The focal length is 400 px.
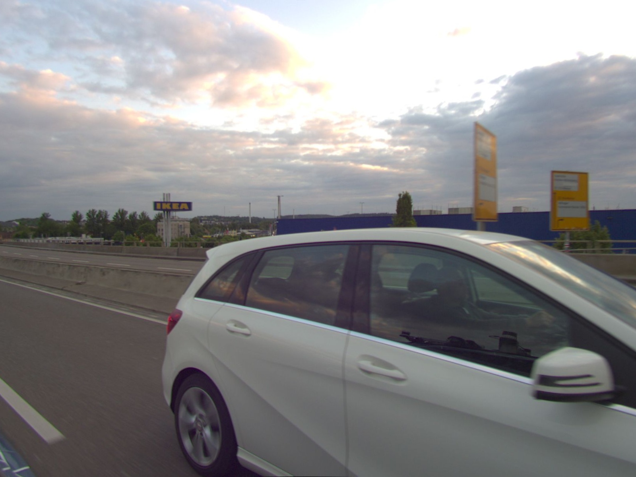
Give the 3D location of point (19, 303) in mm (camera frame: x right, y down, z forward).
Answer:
(-7356, 1571, 9524)

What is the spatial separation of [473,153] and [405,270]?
13281 mm

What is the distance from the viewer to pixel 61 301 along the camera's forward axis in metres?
9.99

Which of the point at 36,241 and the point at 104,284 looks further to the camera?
the point at 36,241

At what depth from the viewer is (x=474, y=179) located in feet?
47.5

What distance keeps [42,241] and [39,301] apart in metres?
49.0

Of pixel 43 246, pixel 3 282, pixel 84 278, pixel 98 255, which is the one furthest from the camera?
pixel 43 246

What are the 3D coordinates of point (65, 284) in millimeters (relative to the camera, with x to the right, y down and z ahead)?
(-8442, 1488, 12962)

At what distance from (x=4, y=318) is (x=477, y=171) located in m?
14.5

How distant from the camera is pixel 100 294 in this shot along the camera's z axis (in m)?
10.6

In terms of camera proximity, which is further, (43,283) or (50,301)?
(43,283)

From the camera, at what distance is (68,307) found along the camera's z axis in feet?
29.8

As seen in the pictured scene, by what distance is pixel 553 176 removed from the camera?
2395 cm

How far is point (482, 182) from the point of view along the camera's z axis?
1516 cm

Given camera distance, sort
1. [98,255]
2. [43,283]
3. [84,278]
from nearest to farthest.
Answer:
[84,278] < [43,283] < [98,255]

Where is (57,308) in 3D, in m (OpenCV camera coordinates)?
(-6.04, 1.56, 8.96)

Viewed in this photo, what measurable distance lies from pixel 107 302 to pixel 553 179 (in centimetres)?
2438

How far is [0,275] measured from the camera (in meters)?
17.8

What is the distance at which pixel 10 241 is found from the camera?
211ft

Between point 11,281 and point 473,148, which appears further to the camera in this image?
point 11,281

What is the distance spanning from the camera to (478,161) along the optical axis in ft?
51.6

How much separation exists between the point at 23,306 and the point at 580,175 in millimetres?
28229

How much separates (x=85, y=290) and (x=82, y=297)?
0.70m
